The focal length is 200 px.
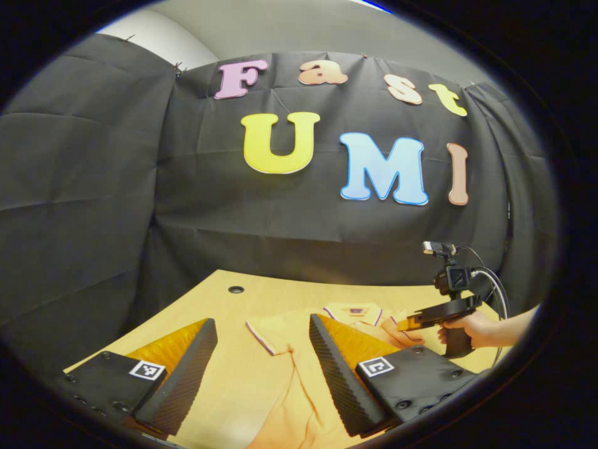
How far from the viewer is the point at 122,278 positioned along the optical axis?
0.704 meters

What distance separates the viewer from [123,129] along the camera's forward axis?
1.885 feet

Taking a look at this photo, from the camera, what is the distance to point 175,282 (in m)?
0.919

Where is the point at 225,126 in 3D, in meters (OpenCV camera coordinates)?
(-0.329, -0.543, 0.810)

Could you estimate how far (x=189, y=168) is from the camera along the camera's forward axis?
33.04 inches

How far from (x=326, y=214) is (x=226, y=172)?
0.490 meters

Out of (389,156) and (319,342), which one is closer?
(319,342)

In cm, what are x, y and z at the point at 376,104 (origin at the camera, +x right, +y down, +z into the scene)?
(40.1, -63.0, 72.7)

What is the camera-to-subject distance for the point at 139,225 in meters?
0.820

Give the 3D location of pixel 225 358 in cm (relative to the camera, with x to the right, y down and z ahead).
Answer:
(-15.3, 36.2, 34.4)

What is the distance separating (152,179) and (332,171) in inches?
37.15

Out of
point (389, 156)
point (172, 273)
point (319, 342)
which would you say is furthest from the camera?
point (172, 273)

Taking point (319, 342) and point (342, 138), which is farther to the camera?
point (342, 138)

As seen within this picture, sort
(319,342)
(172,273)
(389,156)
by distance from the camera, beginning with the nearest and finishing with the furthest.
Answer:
(319,342), (389,156), (172,273)

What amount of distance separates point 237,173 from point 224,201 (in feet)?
0.502

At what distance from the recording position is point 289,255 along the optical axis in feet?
2.782

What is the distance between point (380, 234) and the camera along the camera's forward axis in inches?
31.92

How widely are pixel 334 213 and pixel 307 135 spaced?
395mm

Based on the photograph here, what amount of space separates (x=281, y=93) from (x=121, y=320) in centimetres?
163.8

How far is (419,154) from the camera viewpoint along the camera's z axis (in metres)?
0.708

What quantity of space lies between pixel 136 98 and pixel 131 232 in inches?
33.93

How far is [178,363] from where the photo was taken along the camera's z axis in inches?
2.53
